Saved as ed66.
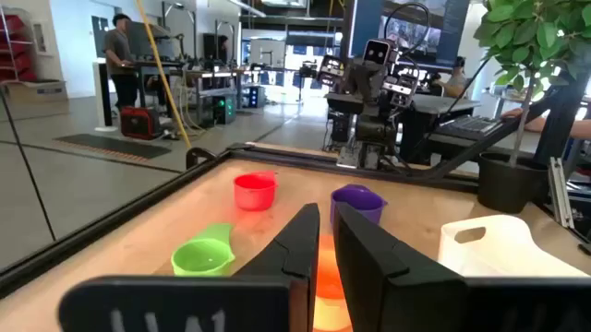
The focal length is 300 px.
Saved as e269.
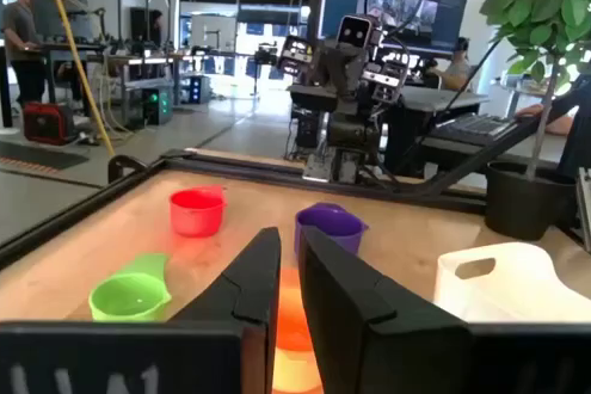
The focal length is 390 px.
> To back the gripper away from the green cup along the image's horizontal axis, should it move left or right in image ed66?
right
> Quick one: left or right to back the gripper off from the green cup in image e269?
right
